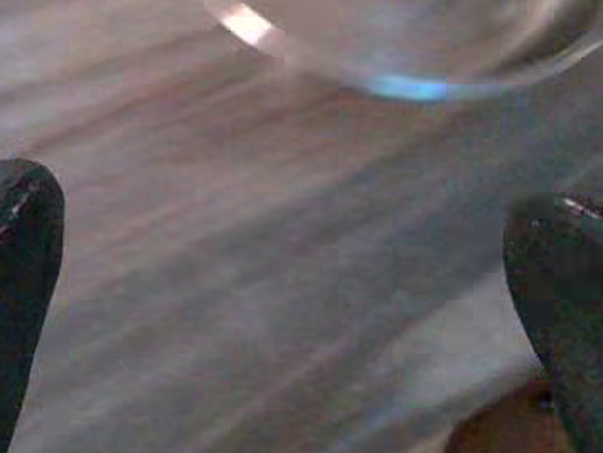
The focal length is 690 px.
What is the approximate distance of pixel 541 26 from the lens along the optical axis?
0.230 meters

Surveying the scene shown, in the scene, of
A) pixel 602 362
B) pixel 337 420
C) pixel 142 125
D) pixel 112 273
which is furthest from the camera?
pixel 142 125

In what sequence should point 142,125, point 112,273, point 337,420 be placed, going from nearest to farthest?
point 337,420
point 112,273
point 142,125

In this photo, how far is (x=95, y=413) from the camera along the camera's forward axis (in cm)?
13.9

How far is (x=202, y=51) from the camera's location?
26.6cm

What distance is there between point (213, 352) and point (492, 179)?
100mm

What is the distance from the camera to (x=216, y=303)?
0.163 meters

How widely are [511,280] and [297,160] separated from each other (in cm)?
11.3

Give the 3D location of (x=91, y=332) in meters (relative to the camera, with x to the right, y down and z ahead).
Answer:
(-0.048, 0.024, 0.154)

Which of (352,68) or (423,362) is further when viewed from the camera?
(352,68)

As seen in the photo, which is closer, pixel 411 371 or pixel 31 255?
pixel 31 255

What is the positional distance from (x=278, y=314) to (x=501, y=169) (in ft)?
0.288

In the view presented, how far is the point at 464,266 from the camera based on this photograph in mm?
175

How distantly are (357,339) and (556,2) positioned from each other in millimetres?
145

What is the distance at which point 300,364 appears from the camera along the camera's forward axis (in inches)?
5.94

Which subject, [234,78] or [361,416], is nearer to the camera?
[361,416]

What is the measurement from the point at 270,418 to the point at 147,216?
72 millimetres

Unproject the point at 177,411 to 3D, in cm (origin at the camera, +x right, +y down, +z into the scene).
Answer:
(-2.5, 3.7, 14.0)

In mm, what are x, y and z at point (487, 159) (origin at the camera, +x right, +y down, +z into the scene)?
(56, -21, 212)

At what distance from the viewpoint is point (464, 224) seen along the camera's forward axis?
7.40 inches

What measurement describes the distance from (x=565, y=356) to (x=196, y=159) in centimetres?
14.1

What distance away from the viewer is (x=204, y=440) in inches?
5.36

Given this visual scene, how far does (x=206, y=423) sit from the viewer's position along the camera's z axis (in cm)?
13.9
